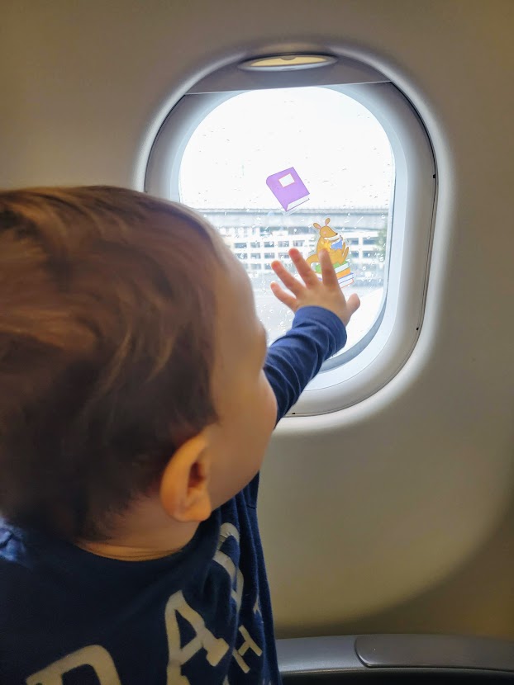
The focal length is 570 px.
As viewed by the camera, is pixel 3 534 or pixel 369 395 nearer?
pixel 3 534

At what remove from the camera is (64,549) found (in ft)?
1.62

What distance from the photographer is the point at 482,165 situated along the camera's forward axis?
74 cm

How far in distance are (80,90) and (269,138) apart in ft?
0.92

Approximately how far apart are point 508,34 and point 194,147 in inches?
17.5

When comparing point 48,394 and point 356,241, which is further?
point 356,241

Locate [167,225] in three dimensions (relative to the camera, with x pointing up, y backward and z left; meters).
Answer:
(0.09, -0.42, 0.07)

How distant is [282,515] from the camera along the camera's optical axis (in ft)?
3.10

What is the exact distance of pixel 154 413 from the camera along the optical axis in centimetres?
43

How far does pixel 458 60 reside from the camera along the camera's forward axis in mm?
702

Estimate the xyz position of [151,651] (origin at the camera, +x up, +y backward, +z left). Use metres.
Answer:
(-0.29, -0.52, 0.10)

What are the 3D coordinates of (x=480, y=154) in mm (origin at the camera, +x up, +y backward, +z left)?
(245, -738, -292)

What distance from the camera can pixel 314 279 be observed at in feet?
2.56

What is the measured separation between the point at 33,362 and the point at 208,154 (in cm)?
57

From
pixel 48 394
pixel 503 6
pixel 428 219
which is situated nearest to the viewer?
pixel 48 394

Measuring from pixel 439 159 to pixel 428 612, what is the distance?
2.52 feet

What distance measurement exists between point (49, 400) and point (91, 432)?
0.04 m

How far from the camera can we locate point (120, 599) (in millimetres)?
512

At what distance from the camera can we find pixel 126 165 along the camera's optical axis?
76 cm

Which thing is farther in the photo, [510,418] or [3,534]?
[510,418]

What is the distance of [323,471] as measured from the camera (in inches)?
36.0

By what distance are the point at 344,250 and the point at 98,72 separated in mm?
446

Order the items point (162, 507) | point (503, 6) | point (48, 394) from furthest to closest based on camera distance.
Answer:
1. point (503, 6)
2. point (162, 507)
3. point (48, 394)
